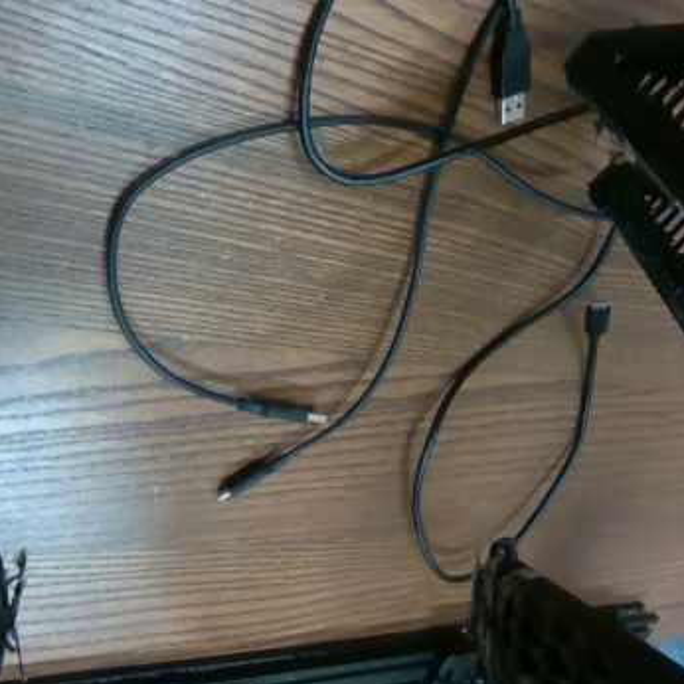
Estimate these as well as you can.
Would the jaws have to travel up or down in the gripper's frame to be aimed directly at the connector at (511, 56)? up
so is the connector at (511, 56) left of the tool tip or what No
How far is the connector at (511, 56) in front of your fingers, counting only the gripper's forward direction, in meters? 0.246
